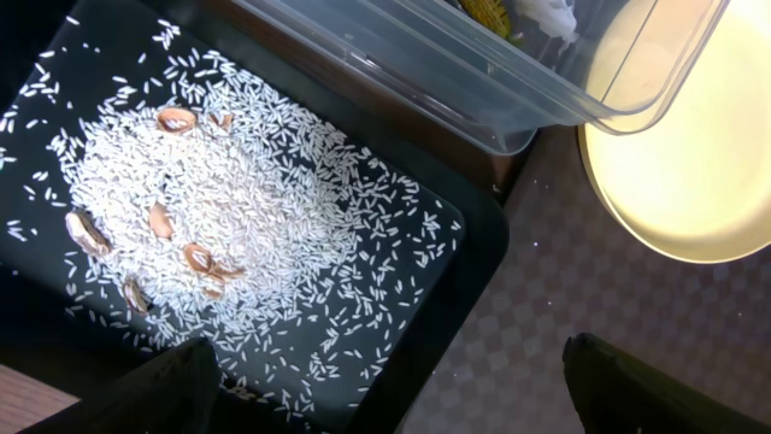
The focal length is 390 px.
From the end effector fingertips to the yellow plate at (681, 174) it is 27 cm.
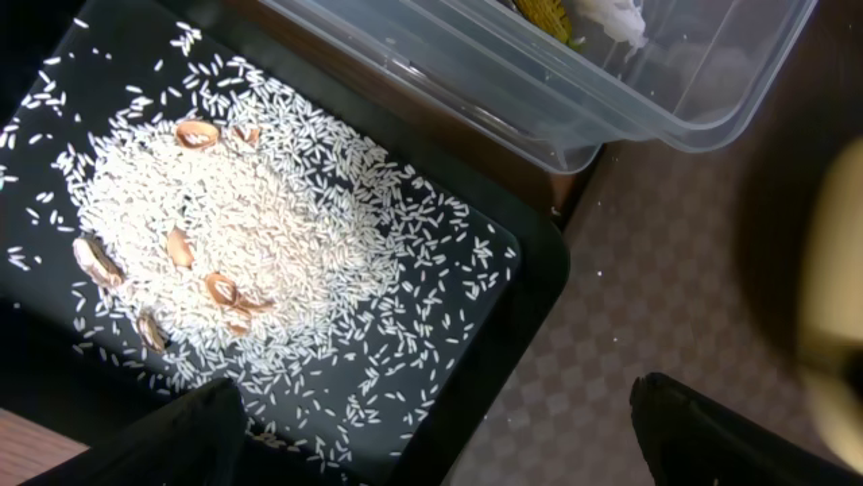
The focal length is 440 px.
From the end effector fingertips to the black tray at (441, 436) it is 16 cm.
